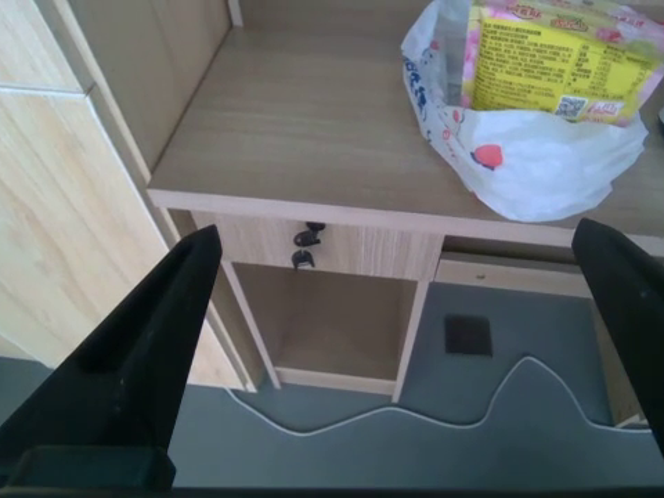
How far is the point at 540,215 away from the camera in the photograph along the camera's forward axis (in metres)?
0.422

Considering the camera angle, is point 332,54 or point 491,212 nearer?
point 491,212

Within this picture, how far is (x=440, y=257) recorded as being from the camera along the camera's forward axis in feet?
1.754

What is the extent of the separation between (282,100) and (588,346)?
0.937 m

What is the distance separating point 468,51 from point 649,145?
263 millimetres

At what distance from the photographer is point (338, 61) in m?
0.603

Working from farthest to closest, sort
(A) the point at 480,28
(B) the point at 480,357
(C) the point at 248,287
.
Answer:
1. (B) the point at 480,357
2. (C) the point at 248,287
3. (A) the point at 480,28

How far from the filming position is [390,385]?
94.6 cm

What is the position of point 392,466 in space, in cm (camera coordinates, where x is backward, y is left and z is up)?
(-94.0, -12.6, -45.5)

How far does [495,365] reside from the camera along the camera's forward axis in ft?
3.439

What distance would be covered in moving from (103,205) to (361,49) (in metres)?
0.381

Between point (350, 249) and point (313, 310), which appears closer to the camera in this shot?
point (350, 249)

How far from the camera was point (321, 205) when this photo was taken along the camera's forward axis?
0.463 meters

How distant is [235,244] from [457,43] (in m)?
0.357

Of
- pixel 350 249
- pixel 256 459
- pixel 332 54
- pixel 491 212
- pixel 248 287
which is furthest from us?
pixel 256 459

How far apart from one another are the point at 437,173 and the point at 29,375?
1.076m

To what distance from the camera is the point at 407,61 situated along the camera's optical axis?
514 millimetres

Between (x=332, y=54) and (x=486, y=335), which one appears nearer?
(x=332, y=54)

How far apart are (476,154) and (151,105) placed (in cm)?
33.0

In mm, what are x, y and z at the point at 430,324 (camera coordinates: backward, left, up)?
(-1116, -244, -187)

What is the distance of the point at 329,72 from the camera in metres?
0.589

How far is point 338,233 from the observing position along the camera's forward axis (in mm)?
511

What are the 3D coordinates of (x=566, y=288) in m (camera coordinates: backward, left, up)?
(-0.547, -0.287, -0.049)
